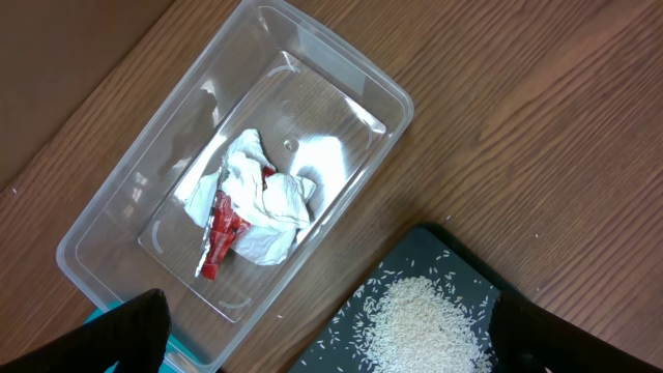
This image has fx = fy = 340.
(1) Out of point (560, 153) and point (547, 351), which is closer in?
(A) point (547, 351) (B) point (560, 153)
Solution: A
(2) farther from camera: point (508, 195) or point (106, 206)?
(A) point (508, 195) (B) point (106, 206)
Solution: A
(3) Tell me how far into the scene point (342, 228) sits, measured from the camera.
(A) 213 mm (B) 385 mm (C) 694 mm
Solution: B
